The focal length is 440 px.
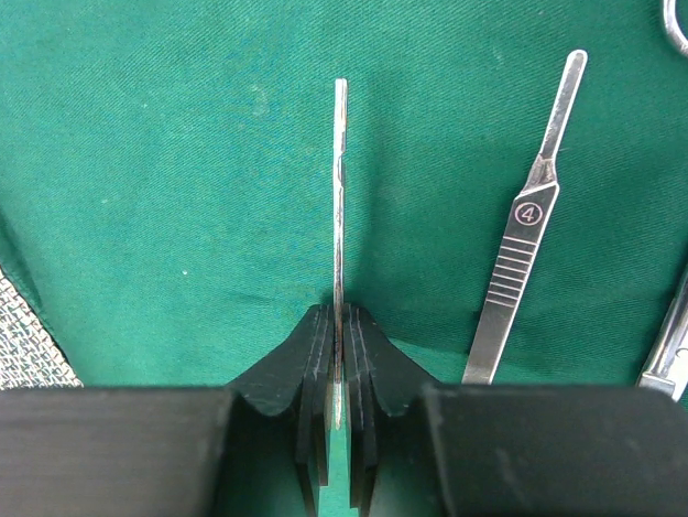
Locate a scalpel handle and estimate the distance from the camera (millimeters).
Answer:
(526, 229), 114 millimeters

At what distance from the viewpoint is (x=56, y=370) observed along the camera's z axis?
0.721 feet

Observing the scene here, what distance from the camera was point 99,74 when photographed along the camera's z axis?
0.135 metres

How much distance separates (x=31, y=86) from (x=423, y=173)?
0.137 metres

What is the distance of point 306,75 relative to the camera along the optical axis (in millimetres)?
114

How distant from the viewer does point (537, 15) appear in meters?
0.092

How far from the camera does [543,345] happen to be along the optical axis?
0.428 ft

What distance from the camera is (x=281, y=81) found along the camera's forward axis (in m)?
0.117

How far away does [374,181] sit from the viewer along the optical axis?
0.123m

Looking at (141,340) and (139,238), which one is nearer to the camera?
(139,238)

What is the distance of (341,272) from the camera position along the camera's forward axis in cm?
13.9

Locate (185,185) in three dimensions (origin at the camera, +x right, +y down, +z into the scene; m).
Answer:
(-0.053, -0.025, 0.145)

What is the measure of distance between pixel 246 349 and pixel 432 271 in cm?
8.6

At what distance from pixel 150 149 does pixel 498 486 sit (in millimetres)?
146

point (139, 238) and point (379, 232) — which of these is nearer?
point (379, 232)

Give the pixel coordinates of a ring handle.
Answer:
(678, 14)

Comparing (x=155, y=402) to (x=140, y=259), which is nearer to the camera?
(x=155, y=402)

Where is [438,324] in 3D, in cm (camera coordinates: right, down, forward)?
(3.0, 2.1, 13.9)

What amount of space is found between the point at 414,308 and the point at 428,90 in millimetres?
66

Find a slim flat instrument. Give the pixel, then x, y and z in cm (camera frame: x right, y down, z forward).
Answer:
(339, 180), at (-0.1, -2.3, 12.6)
